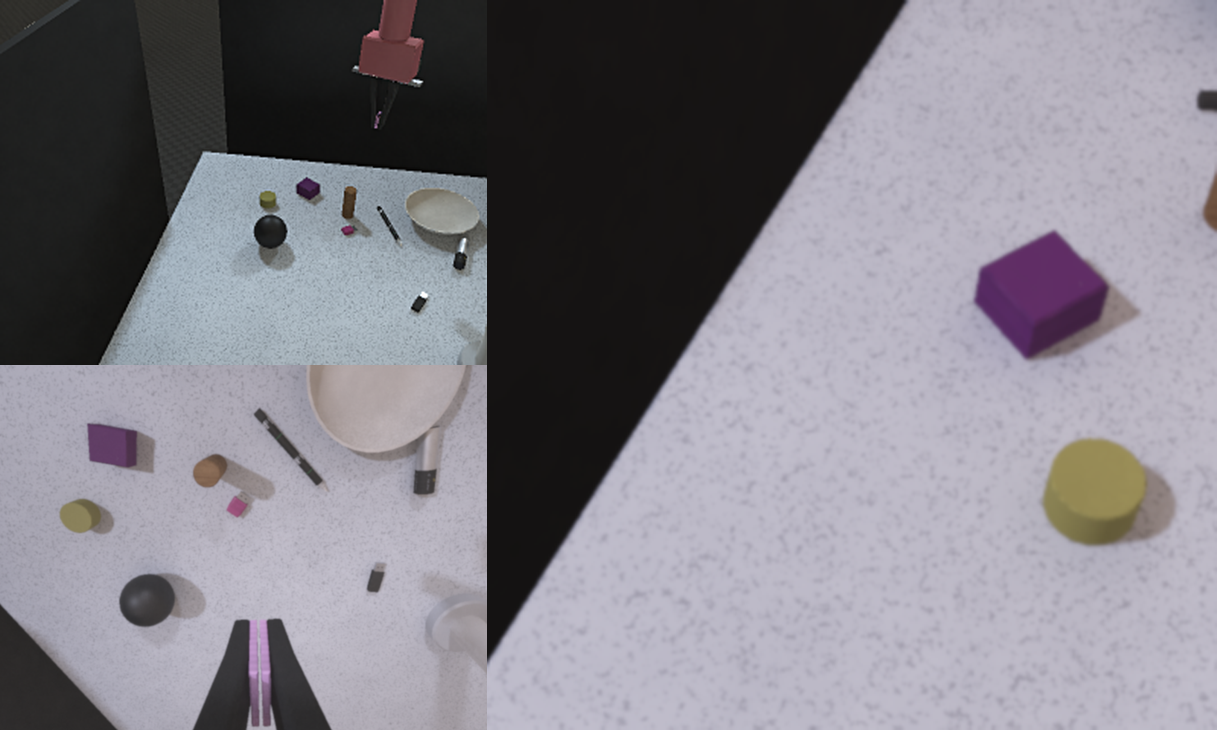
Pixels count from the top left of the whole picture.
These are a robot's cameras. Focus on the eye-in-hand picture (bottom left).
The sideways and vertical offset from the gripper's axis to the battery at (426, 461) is 185 millimeters right and 52 millimeters up.
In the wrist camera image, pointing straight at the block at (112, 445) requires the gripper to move up.
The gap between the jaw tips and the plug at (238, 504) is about 243 millimeters.
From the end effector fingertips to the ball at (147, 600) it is 257 millimeters.
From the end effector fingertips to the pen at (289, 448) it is 250 millimeters.
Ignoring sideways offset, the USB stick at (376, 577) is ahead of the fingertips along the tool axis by 249 millimeters.
